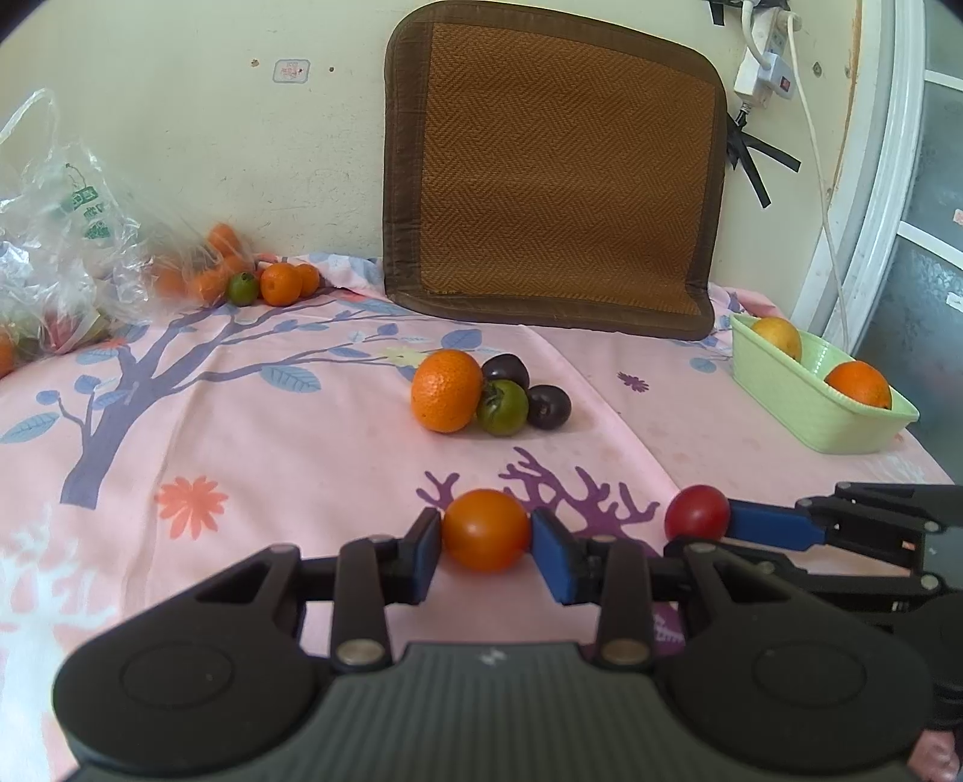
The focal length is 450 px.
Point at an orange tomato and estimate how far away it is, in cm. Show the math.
Position in the image: (486, 528)
Edges: (486, 489), (486, 573)
Span in the image = 573 − 489 = 84 px
Physical span ≈ 2.9 cm
Distance = focal length × physical span / span in the image = 450 × 2.9 / 84 = 15.5 cm
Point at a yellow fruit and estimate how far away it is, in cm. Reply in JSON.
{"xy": [778, 337], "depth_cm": 33.0}
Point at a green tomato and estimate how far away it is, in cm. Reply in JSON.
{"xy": [501, 406], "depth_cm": 22.0}
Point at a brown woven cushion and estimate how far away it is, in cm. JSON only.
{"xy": [560, 175], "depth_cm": 40.7}
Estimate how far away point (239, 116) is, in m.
0.306
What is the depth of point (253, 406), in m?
0.213
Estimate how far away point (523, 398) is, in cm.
22.8
